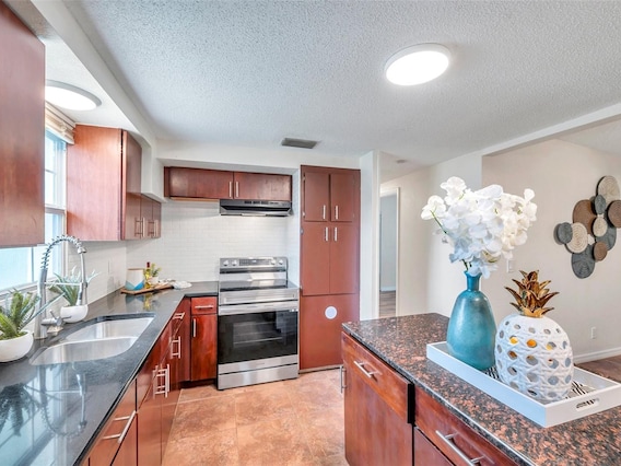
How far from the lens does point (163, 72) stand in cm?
151

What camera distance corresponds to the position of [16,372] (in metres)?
1.12

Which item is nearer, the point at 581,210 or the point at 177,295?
the point at 177,295

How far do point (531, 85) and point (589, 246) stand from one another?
280cm

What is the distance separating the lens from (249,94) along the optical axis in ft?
5.76

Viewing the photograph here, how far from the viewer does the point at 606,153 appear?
3.45 meters

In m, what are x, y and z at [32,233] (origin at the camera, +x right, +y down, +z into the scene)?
(-1.02, 0.00, 1.03)

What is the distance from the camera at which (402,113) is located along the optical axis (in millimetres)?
2023

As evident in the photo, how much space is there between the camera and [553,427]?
0.78m

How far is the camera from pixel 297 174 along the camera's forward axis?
9.94ft

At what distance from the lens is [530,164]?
3059 mm

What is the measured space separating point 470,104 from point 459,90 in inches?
10.1

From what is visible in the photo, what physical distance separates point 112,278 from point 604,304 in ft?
17.8

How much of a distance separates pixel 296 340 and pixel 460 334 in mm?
2043

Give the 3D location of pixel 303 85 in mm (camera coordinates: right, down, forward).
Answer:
(-41, -860, 1654)

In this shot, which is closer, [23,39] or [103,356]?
[23,39]

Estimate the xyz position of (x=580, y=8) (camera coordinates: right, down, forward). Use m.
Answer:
(1.03, -0.86, 1.09)

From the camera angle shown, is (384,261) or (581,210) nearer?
(581,210)

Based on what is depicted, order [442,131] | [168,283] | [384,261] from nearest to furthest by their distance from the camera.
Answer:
[442,131]
[168,283]
[384,261]

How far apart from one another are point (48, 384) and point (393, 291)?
6729 mm

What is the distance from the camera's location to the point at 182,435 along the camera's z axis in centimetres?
203

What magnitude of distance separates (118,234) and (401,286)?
3.41m

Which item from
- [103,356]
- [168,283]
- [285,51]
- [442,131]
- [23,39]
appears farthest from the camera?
[168,283]
